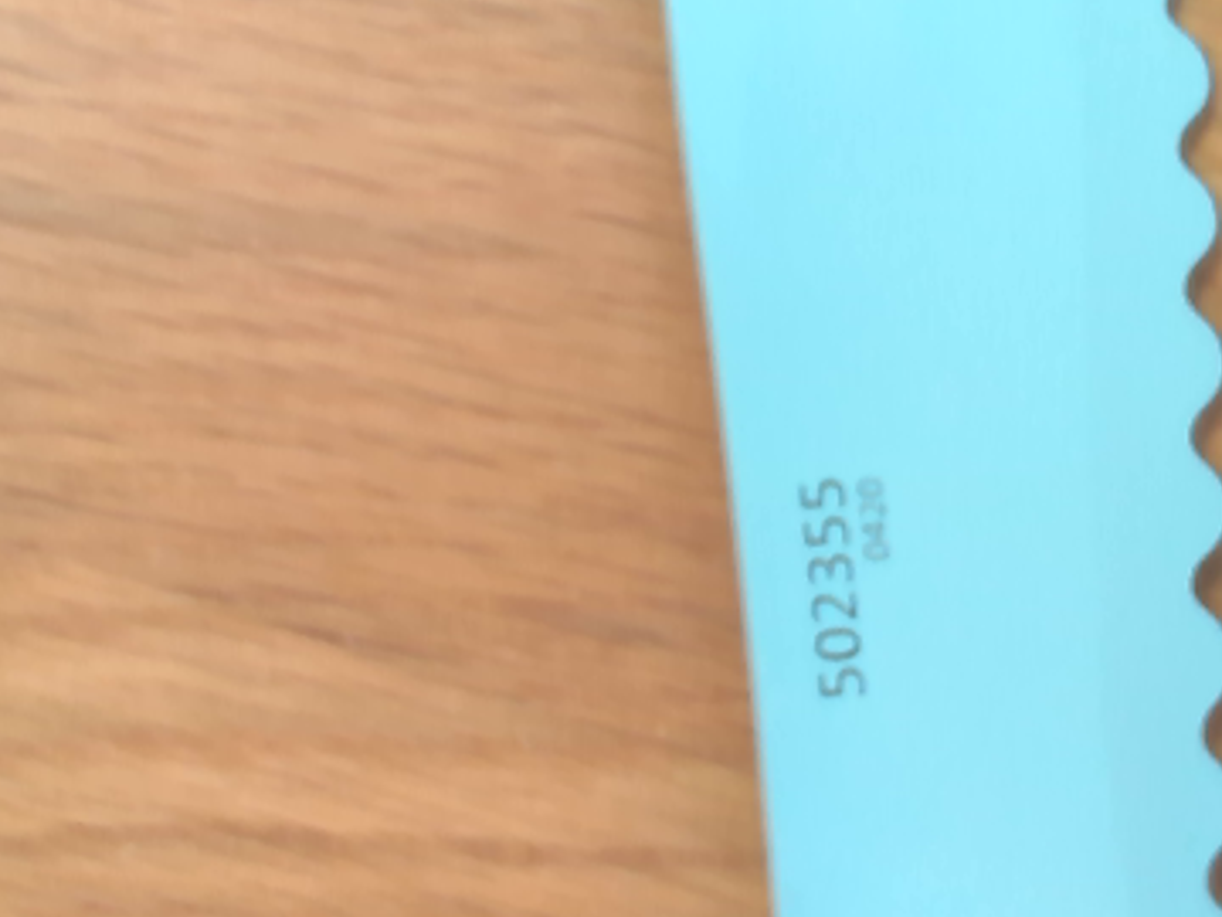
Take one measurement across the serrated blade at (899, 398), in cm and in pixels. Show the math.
Real span ≈ 3.5 cm
Edges: (722, 413), (1220, 373)
Span in the image = √((1220 - 722)² + (413 - 373)²) = 500 px
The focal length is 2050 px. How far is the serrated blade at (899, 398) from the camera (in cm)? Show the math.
Depth = focal length × real span / span in the image = 2050 × 3.5 / 500 = 14.3 cm
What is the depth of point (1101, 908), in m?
0.140
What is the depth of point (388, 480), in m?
0.144
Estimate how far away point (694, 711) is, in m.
0.145
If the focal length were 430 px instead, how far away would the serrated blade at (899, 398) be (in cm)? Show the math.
Depth = focal length × real span / span in the image = 430 × 3.5 / 500 = 3.0 cm
